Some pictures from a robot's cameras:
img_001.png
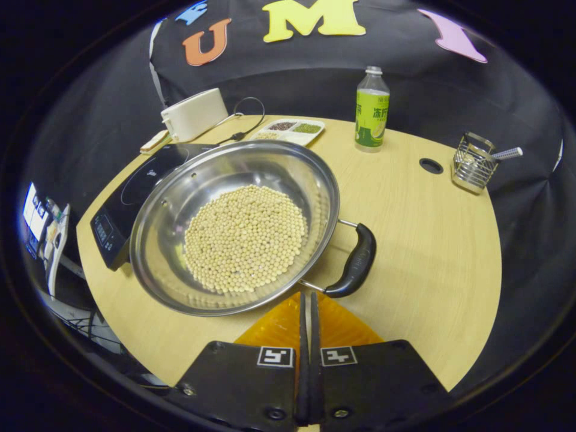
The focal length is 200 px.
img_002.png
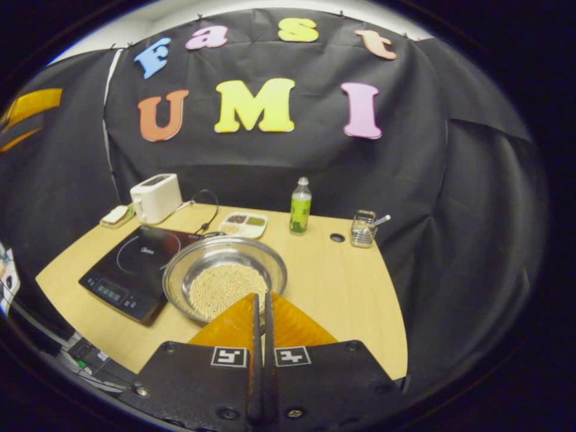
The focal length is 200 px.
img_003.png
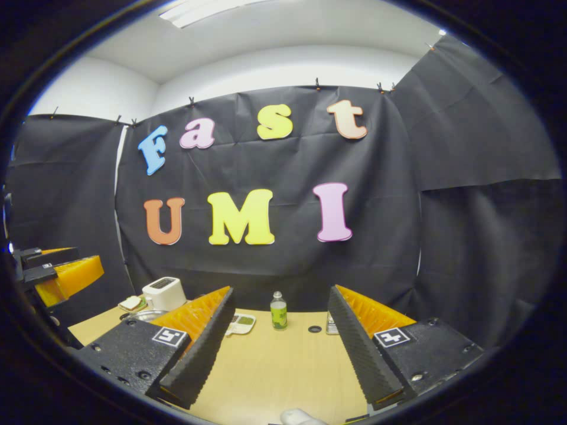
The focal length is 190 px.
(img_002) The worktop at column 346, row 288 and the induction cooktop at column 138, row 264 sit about 0.541 m from each other.
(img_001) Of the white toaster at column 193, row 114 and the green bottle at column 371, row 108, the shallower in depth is the green bottle.
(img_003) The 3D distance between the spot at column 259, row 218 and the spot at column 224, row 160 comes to 0.420 m.
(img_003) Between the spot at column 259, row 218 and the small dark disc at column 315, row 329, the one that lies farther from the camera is the spot at column 259, row 218.
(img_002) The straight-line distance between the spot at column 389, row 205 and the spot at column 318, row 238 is 0.464 m.
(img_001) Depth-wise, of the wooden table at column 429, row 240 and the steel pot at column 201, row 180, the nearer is the wooden table.
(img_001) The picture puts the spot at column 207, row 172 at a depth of 0.276 m.
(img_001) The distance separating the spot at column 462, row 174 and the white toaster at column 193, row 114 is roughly 0.736 m.
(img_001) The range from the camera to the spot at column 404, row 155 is 0.344 m.
